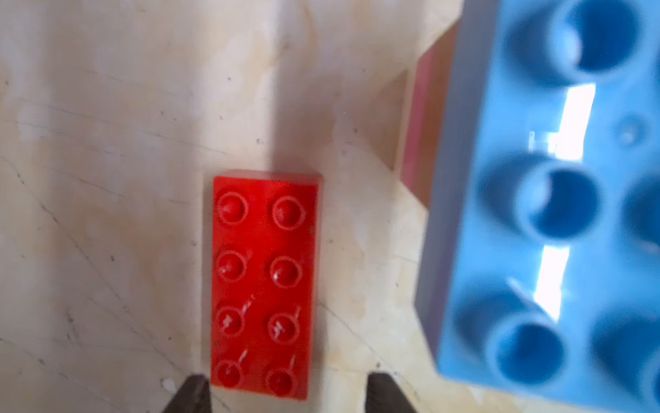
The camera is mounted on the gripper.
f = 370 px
How much depth separates the red brick at 259,286 from the point at 102,351, in centimeters? Answer: 2.9
depth from camera for the point at 406,88
[centimeters] Answer: 11.8
What's the distance to the point at 126,96 from the camera position, in centimeters? Answer: 12.2
distance camera the point at 258,103
[centimeters] Answer: 12.1
how far is the point at 258,103 from the point at 102,351 in real life
[centimeters] Answer: 11.0
So how far away from us is the point at 190,138 in this picture, in centimeters? Answer: 12.4
Camera distance of the point at 366,261, in centimeters? Answer: 12.9
